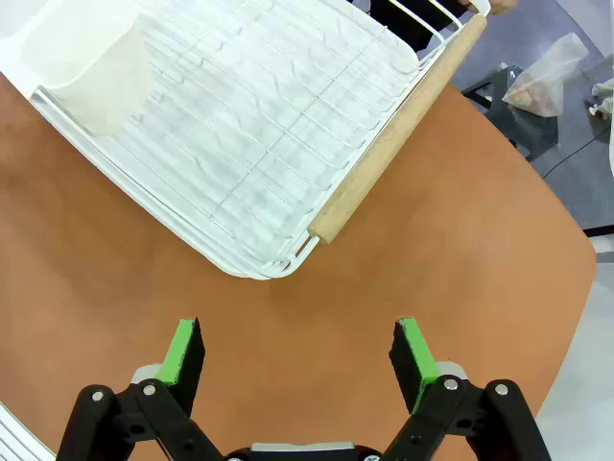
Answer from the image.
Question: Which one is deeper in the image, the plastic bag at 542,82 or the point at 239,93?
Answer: plastic bag at 542,82

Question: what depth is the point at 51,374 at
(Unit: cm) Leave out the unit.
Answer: 25.6

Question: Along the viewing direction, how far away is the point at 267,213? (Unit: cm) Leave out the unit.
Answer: 29.7

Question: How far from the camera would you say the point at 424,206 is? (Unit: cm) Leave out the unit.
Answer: 32.7

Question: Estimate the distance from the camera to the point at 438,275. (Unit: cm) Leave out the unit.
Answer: 32.2

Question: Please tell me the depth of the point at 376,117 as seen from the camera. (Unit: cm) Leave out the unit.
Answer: 32.4

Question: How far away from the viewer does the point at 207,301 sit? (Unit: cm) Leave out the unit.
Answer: 28.9

